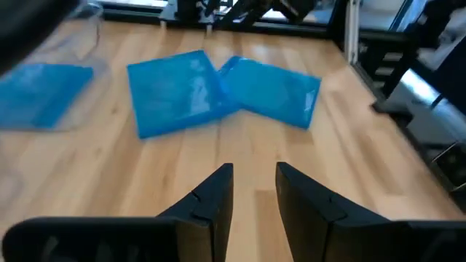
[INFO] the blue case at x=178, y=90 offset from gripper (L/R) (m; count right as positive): -0.096
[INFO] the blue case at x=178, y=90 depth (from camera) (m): 0.356
